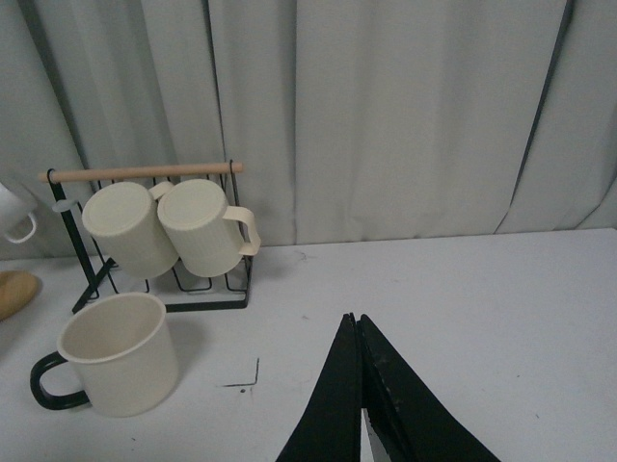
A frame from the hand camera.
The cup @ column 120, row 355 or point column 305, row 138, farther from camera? point column 305, row 138
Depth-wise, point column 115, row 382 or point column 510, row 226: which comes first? point column 115, row 382
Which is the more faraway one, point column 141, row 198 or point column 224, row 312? point column 224, row 312
